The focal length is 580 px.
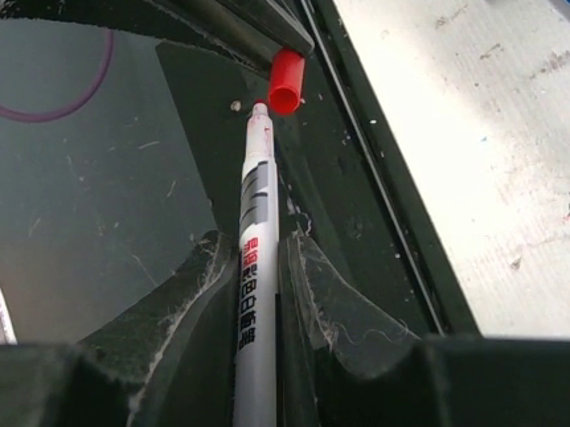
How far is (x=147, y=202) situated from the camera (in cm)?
50.1

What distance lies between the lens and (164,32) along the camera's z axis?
18.8 centimetres

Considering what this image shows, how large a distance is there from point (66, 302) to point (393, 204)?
35.0 centimetres

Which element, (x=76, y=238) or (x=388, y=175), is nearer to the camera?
(x=388, y=175)

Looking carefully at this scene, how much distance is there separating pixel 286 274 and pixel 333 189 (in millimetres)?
294

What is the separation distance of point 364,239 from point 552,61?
0.162 meters

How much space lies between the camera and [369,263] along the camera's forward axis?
0.400m

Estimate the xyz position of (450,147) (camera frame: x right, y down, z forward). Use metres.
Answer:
(0.105, -0.042, 0.365)

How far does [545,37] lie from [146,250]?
35.2 centimetres

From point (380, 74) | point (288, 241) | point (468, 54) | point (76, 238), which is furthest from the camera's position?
point (76, 238)

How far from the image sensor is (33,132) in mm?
580

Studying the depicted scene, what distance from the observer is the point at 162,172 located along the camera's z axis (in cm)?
49.0

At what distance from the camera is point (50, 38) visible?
557mm

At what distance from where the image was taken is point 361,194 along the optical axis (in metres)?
0.400

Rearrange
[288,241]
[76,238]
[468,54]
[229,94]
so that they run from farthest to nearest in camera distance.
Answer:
[76,238]
[229,94]
[468,54]
[288,241]

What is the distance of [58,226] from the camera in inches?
22.34

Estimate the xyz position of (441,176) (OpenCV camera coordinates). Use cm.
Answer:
(10.0, -2.4, 37.0)

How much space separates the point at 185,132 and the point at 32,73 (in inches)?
8.65

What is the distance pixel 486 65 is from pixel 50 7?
0.274m

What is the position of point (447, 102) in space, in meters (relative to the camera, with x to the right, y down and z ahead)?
(0.103, -0.071, 0.363)

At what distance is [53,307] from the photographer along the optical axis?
22.72 inches

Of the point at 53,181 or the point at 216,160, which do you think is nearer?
the point at 216,160

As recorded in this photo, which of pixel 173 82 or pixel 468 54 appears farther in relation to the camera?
pixel 173 82
